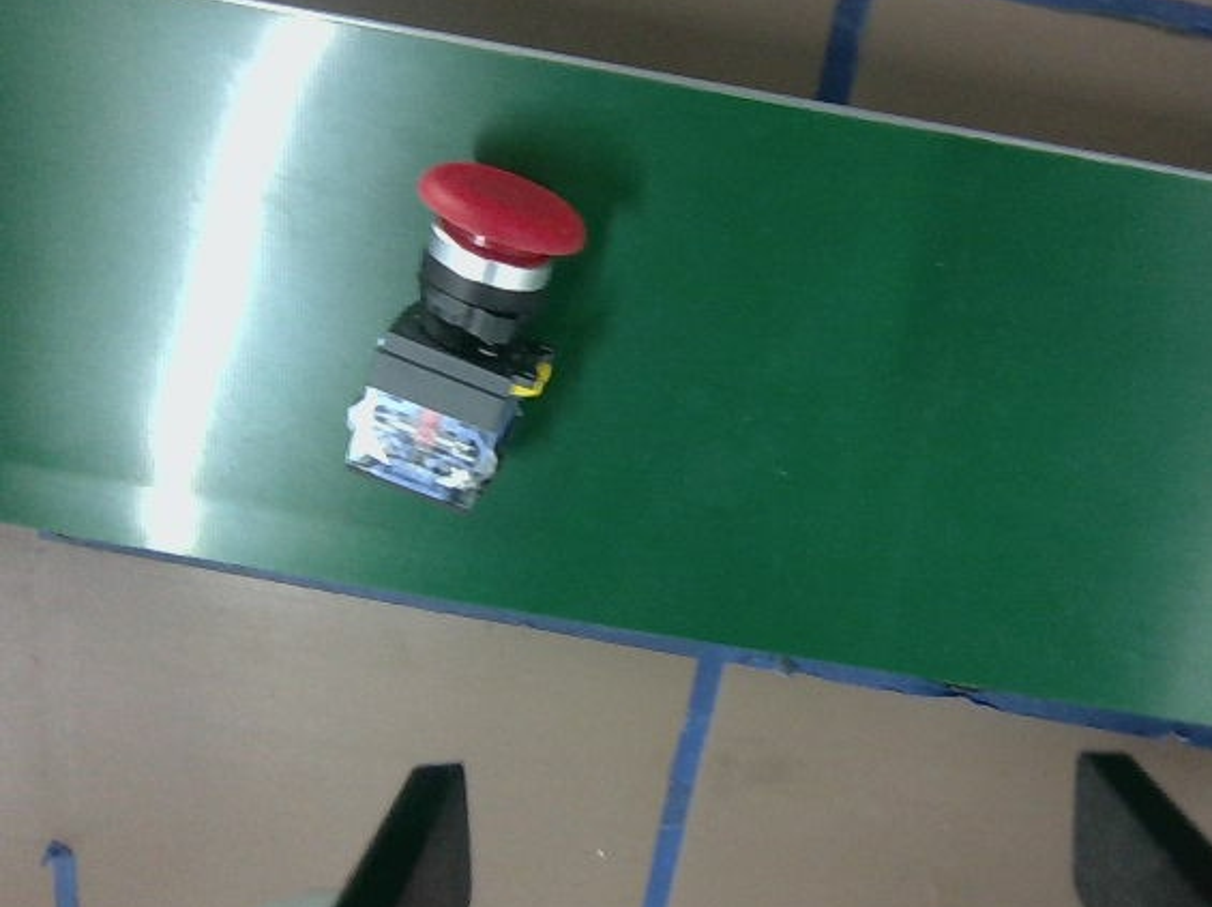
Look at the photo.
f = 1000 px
<question>Longest visible extent of the red button at pixel <507, 217> (cm)? Number only.</question>
<answer>3.8</answer>
<question>At what distance from the camera does the red button at pixel <507, 217> appear (cm)? Number only.</question>
<answer>22.6</answer>
